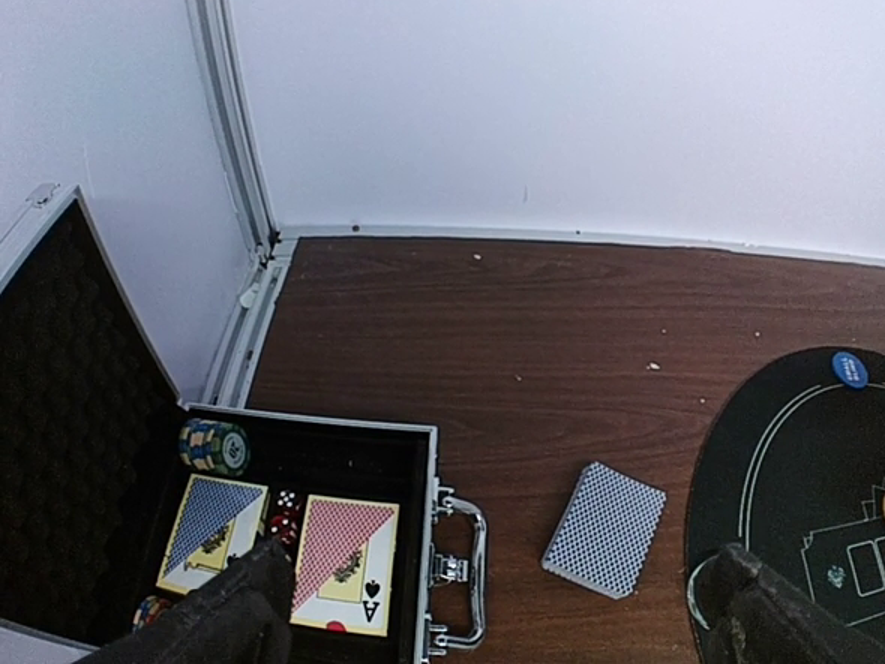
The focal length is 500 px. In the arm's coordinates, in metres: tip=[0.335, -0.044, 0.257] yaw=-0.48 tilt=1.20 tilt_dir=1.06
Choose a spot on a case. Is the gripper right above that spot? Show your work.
Case: pixel (95, 477)
Going straight down, the gripper lands: below the image
Gap right in the image: about -0.244 m
Gap up in the image: about 0.068 m
Image right, in the arm's axes = (cos(yaw), sin(yaw)) = (cos(-0.48), sin(-0.48)) = (0.887, -0.462)
Image up, in the arm's axes = (-sin(yaw), cos(yaw)) = (0.462, 0.887)
Move = gap right * image right + gap up * image up = -0.244 * (0.887, -0.462) + 0.068 * (0.462, 0.887) = (-0.185, 0.173) m
Goal = tip + move = (0.335, -0.044) + (-0.185, 0.173) = (0.150, 0.129) m
Distance to move = sqrt((-0.185)^2 + 0.173^2) = 0.253 m
Lined up (within 0.02 m)? 0.253 >= 0.02, so no
